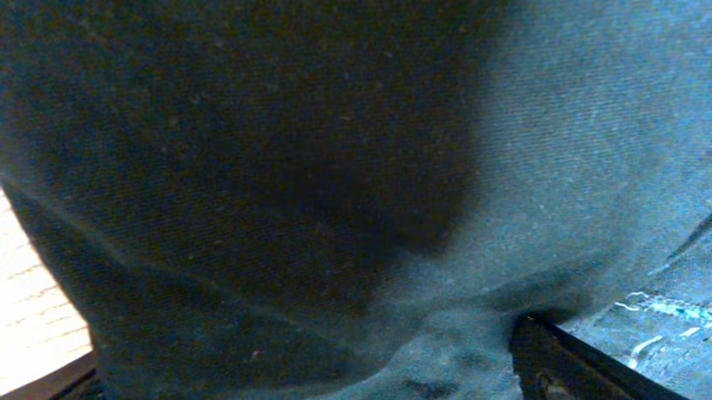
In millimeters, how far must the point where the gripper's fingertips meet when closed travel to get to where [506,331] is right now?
41

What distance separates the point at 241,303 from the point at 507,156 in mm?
61

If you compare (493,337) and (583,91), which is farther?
(493,337)

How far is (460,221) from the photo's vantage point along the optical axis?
0.08 m

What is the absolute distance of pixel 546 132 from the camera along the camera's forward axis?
69mm

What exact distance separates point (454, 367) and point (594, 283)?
0.04 metres

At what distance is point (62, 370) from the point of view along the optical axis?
2.39 inches

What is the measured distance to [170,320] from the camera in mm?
72

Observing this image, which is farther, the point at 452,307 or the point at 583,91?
the point at 452,307

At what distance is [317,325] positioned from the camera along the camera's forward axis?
0.08 meters

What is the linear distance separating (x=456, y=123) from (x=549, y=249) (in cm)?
4.0

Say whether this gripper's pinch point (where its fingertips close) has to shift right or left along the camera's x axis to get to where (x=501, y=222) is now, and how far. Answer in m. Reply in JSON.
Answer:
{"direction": "right", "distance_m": 0.031}

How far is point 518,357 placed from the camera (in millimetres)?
94

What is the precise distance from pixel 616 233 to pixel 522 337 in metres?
0.03

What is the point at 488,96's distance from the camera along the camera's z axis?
64mm

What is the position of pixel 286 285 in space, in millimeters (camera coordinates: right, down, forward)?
(-15, 18, 76)

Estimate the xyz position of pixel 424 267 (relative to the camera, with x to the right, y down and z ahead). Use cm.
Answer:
(1.5, 1.5, 8.0)

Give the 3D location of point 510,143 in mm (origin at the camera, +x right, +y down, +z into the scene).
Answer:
(29, -11, 69)

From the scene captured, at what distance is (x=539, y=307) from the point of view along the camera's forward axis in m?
0.09

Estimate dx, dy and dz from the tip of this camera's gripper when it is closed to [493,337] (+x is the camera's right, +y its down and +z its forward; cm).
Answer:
(3.8, 0.3, 0.3)

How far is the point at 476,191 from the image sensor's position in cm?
7.3

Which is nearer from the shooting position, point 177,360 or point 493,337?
point 177,360

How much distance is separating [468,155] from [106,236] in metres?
0.07
